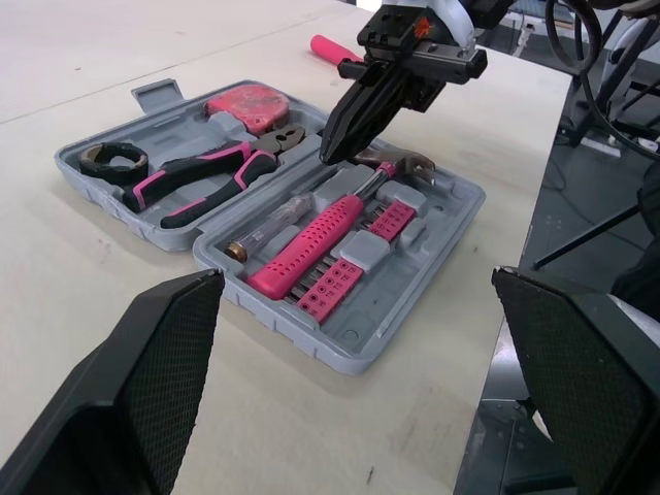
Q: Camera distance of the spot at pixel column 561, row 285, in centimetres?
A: Roughly 8.0 cm
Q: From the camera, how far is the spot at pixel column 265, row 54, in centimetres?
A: Roughly 49.7 cm
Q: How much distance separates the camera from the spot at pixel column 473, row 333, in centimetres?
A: Roughly 23.0 cm
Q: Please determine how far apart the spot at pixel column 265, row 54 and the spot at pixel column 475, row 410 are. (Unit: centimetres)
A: Roughly 46.6 cm
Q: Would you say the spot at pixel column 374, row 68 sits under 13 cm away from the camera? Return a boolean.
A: False
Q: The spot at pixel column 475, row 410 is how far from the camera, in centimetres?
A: Roughly 19.7 cm
